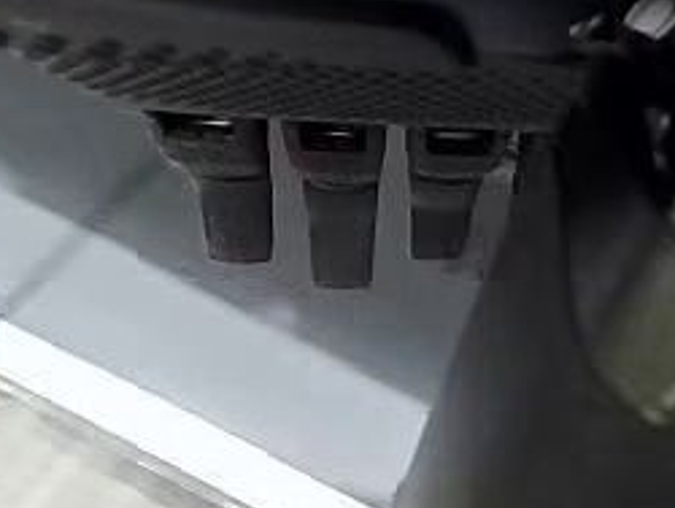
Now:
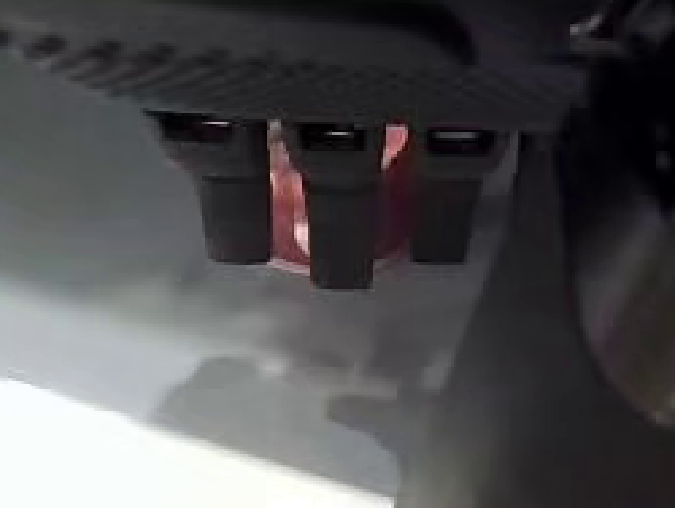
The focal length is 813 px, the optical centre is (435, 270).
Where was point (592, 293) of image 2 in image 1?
on the gripper
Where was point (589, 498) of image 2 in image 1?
on the gripper
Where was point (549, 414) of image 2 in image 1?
on the gripper
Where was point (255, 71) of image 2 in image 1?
on the gripper
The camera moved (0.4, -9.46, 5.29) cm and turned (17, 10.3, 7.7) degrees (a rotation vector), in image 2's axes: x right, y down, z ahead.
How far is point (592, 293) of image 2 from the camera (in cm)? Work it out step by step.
In image 1: it moves with the camera, so can't triangulate
Estimated depth ≈ 6.9 cm
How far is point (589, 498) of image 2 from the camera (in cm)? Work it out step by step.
In image 1: it moves with the camera, so can't triangulate
Estimated depth ≈ 7.2 cm
